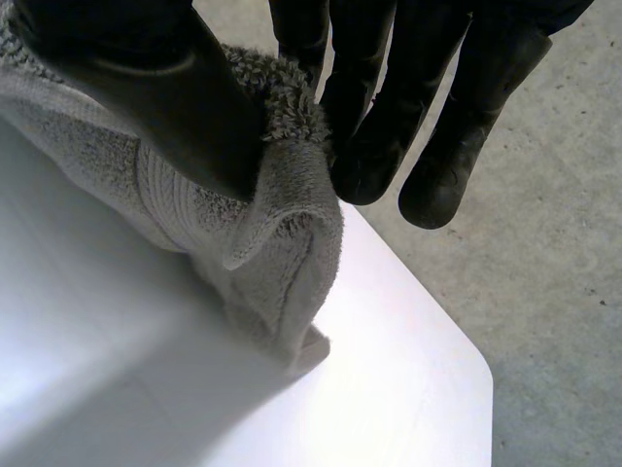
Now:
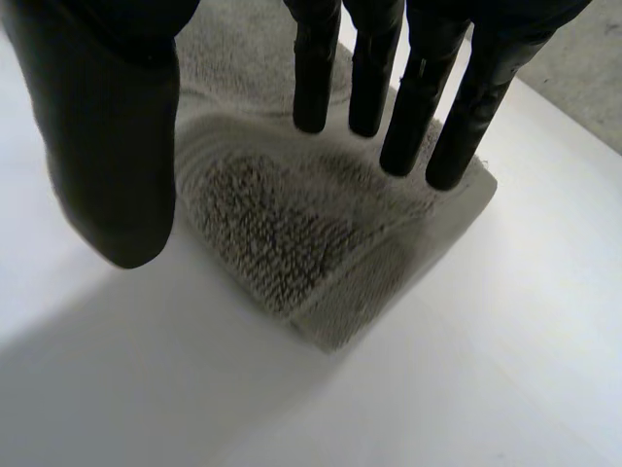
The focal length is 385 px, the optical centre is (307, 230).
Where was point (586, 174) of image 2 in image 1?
[410, 349]
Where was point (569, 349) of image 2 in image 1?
out of view
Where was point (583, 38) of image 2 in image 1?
[433, 232]
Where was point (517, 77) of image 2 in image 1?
[389, 247]
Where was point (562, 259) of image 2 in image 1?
[351, 439]
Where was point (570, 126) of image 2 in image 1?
[418, 297]
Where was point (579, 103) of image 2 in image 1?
[430, 277]
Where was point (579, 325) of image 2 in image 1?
out of view
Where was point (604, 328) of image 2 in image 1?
out of view
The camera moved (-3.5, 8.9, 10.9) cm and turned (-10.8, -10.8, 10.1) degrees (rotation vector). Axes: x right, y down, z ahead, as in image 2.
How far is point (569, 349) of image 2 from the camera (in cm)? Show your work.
Same point in image 1: out of view, so can't triangulate
Depth by eye ≈ 20.4 cm
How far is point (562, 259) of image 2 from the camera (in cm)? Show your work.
Same point in image 1: (351, 439)
Lens distortion: small
With the camera's turn undone = (351, 439) rotated by (10.8, 10.8, -10.1) degrees = (450, 344)
Parallax in x = 450 - 562 = -112 px
Pixels from centre = 450 - 307 = 143 px
Depth = (focal length * move right - pixels from centre * move ahead) / parallax = (385 * (-3.5) - 143 * 10.9) / (-112) = (-1347.5 - 1558.7) / (-112) = -2906.2 / (-112) = 25.9 cm
